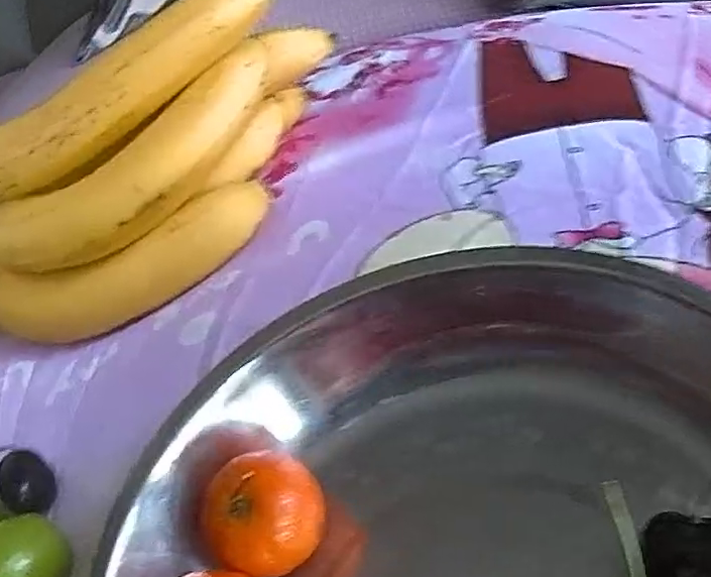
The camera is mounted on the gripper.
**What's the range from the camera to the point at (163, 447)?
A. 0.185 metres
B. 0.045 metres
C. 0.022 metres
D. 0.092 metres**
A. 0.185 metres

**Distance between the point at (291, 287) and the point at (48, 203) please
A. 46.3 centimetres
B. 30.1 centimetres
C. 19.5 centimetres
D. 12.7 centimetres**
D. 12.7 centimetres

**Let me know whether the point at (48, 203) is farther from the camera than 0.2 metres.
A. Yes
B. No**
A. Yes

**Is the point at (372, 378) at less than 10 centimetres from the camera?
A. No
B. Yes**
A. No

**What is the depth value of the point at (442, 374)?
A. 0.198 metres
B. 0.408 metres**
A. 0.198 metres

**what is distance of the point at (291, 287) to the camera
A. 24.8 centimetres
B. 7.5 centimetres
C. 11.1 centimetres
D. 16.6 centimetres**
A. 24.8 centimetres

